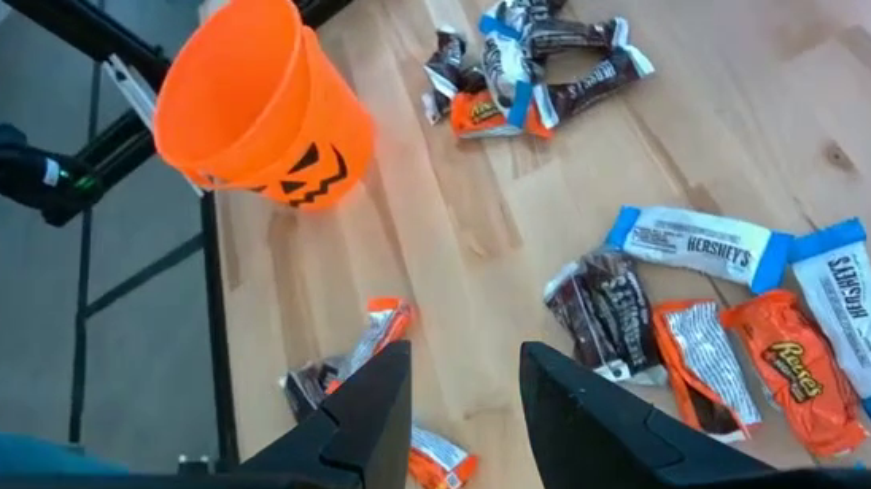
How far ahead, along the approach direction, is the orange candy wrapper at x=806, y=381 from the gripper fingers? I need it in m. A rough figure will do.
about 0.11 meters
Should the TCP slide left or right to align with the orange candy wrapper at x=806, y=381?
right
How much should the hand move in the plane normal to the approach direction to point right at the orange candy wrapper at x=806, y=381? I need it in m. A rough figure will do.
right 0.16 meters, then down 0.07 meters
